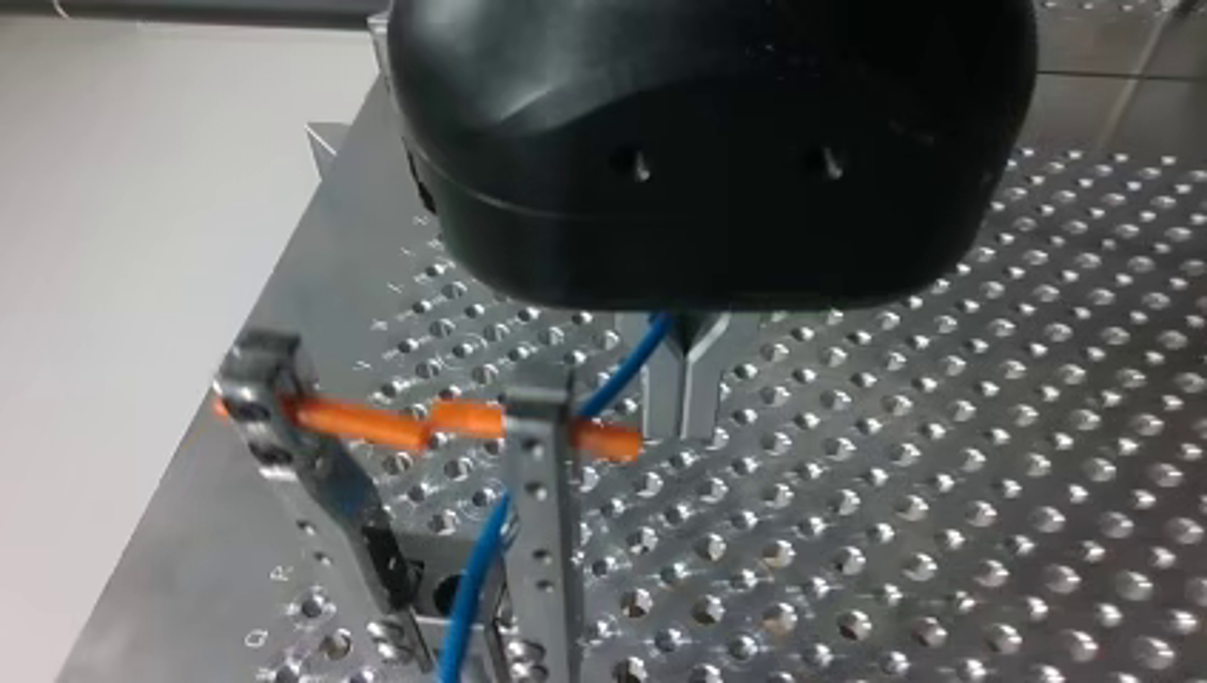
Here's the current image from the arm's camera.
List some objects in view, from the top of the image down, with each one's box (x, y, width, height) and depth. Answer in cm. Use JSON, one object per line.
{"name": "gray metal bracket", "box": [305, 122, 45, 57], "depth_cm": 42.4}
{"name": "gray metal bracket", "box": [214, 330, 219, 342], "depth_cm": 9.6}
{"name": "gray metal bracket", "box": [504, 367, 80, 316], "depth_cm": 8.5}

